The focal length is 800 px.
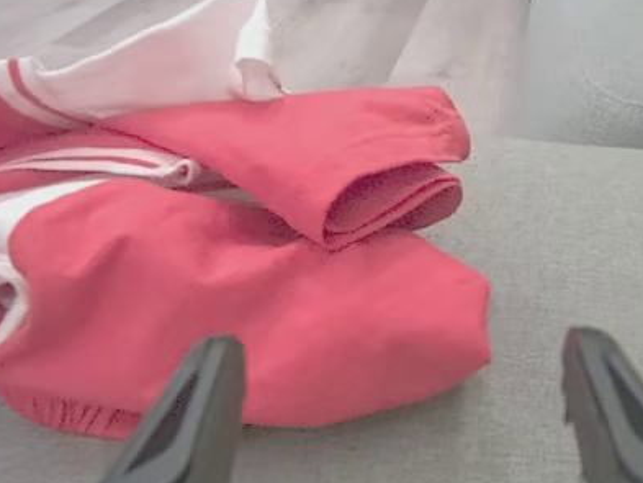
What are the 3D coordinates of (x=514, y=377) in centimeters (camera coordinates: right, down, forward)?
(6.6, 4.6, 26.6)

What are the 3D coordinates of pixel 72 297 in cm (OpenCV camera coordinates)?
(-6.8, 1.6, 22.9)

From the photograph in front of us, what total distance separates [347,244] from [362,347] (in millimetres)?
36

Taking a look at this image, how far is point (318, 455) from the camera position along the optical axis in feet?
0.80

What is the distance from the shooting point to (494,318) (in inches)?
11.58

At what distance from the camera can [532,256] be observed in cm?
33.1

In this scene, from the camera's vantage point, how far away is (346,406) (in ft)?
0.75

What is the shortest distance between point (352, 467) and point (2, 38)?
5.759ft

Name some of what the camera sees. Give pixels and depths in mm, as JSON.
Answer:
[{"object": "bunched red garment", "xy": [172, 234], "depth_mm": 235}]

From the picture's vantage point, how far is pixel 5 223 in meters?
0.24

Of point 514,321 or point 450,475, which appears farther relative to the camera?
point 514,321

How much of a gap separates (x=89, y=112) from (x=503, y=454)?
18.3 centimetres

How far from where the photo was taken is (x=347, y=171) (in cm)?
23.8

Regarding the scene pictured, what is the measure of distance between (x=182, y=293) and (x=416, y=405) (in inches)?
3.37

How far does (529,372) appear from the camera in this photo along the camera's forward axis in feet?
0.88

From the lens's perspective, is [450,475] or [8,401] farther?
[8,401]

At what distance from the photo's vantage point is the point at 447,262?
250 millimetres

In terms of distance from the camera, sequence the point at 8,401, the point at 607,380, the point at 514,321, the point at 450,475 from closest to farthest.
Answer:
the point at 607,380
the point at 450,475
the point at 8,401
the point at 514,321
